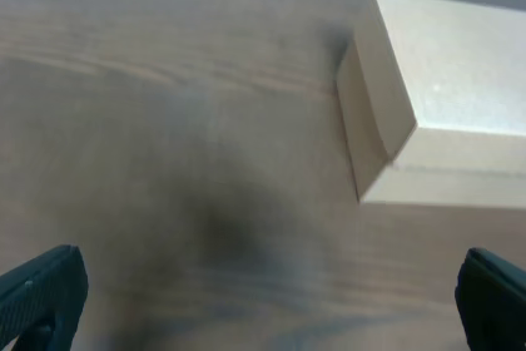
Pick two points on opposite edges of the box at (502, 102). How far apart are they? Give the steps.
Physical size: about 16.0 cm
Edge pixels: (498, 206), (506, 8)
Size in the image = sqrt((506 - 498)^2 + (206 - 8)^2) = 198 px
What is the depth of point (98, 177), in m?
0.28
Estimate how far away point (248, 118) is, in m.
0.34
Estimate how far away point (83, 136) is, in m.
0.30
